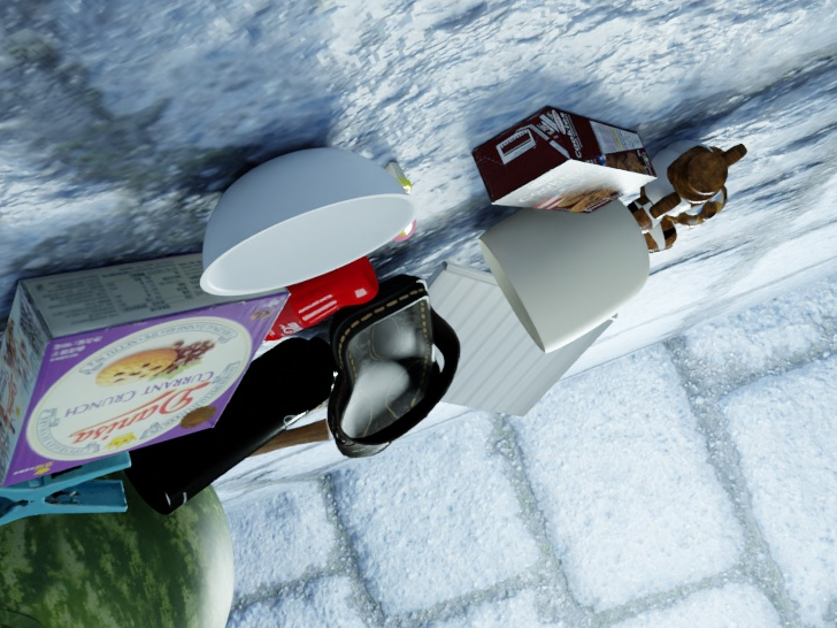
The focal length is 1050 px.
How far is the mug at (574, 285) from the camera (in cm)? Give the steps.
Edge pixels: (506, 298), (635, 220)
Real span across the line of sight ≈ 10.8 cm
Span in pixels = √((635 − 506)² + (298 − 220)²) = 151 px
Distance = focal length × real span ÷ span in pixels = 1050 × 10.8 ÷ 151 = 75.1 cm
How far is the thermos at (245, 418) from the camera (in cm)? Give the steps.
Edge pixels: (136, 490), (331, 348)
Real span across the line of sight ≈ 19.3 cm
Span in pixels = √((331 − 136)² + (490 − 348)²) = 241 px
Distance = focal length × real span ÷ span in pixels = 1050 × 19.3 ÷ 241 = 84.1 cm
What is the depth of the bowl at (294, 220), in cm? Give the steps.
Edge pixels: (200, 281), (413, 204)
Real span across the line of sight ≈ 10.8 cm
Span in pixels = √((413 − 200)² + (281 − 204)²) = 226 px
Distance = focal length × real span ÷ span in pixels = 1050 × 10.8 ÷ 226 = 50.2 cm
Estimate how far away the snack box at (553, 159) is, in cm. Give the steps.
Edge pixels: (472, 152), (652, 166)
Real span across the line of sight ≈ 10.8 cm
Span in pixels = √((652 − 472)² + (166 − 152)²) = 181 px
Distance = focal length × real span ÷ span in pixels = 1050 × 10.8 ÷ 181 = 62.7 cm
